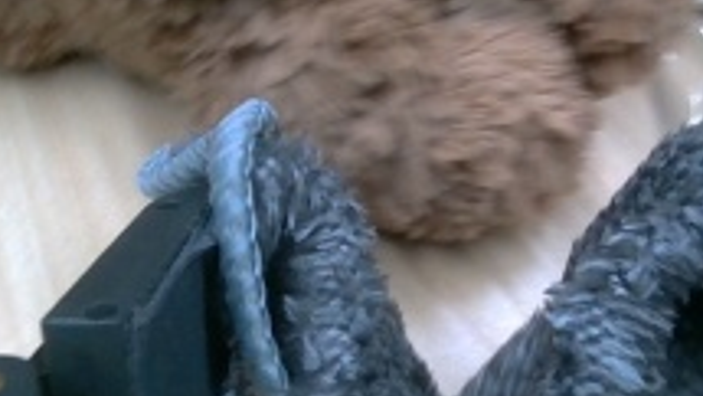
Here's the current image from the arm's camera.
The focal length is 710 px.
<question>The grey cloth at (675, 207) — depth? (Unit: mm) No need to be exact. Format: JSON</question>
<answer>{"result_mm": 86}</answer>
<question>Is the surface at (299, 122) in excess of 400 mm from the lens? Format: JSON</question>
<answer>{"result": false}</answer>
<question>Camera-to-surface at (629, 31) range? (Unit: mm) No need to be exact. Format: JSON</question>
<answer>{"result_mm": 177}</answer>
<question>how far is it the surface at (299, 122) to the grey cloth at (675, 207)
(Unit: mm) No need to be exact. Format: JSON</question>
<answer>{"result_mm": 102}</answer>
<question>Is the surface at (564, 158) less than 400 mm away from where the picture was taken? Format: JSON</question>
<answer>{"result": true}</answer>
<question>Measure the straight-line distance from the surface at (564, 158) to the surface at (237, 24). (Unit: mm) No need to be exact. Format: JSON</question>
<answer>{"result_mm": 90}</answer>
